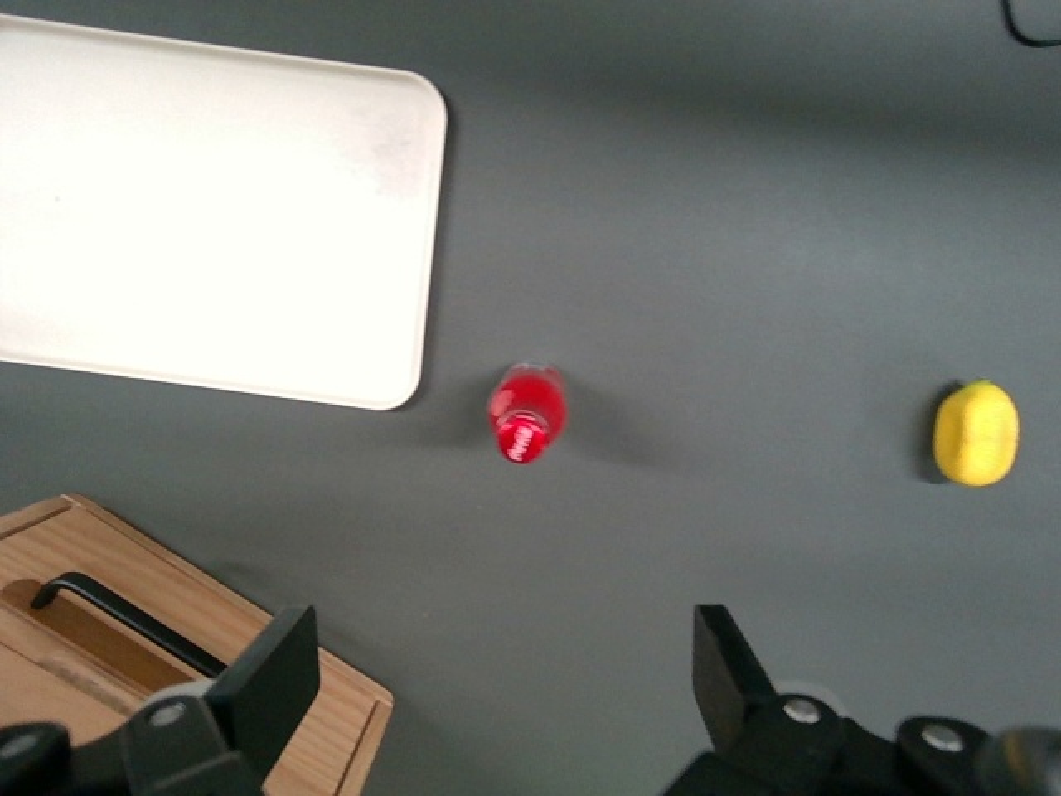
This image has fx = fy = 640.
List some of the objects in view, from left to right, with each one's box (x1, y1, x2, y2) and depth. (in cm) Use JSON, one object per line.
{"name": "white tray", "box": [0, 15, 446, 410], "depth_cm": 51.5}
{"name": "wooden box", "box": [0, 496, 393, 796], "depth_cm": 41.3}
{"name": "red bottle", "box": [487, 363, 567, 464], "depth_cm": 37.8}
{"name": "yellow plastic capsule", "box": [933, 380, 1020, 486], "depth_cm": 49.8}

